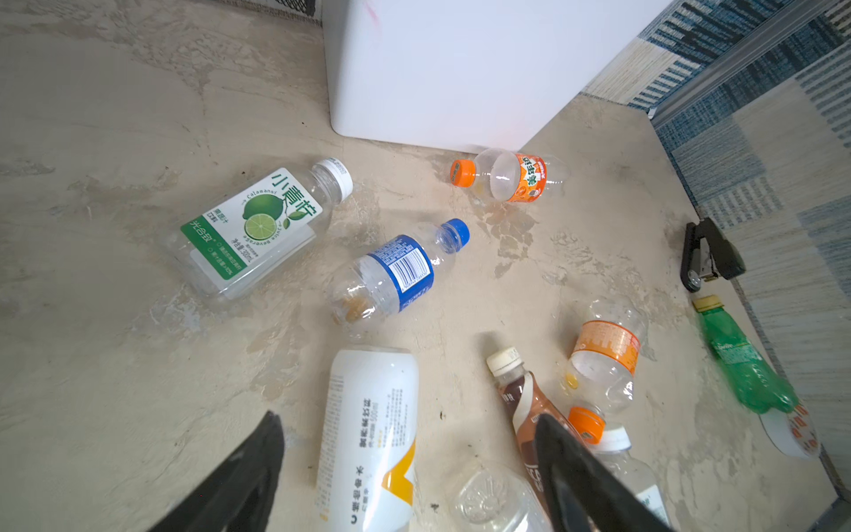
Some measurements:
How far should the jaws open to grab the green lime label seen at x=261, y=220 in cm?
5.2 centimeters
